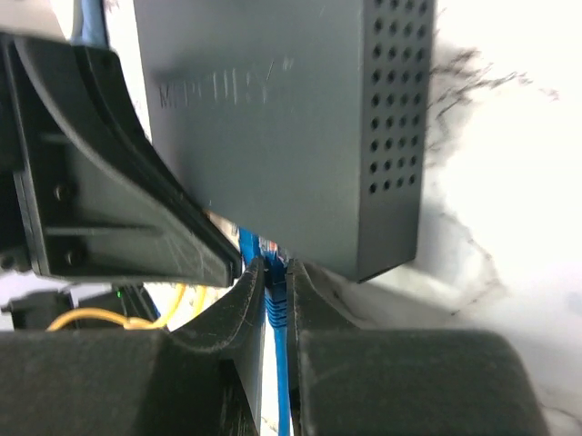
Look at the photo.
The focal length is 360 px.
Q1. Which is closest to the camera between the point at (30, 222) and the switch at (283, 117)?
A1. The switch at (283, 117).

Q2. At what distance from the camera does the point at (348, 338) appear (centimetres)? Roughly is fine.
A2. Approximately 3 cm.

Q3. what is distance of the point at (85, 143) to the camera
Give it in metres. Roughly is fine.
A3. Approximately 0.14 m.

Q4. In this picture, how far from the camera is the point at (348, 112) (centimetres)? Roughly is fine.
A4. Approximately 8 cm.

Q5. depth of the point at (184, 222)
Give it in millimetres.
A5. Approximately 149 mm.

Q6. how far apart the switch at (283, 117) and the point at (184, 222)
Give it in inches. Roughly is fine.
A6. Approximately 3 in.

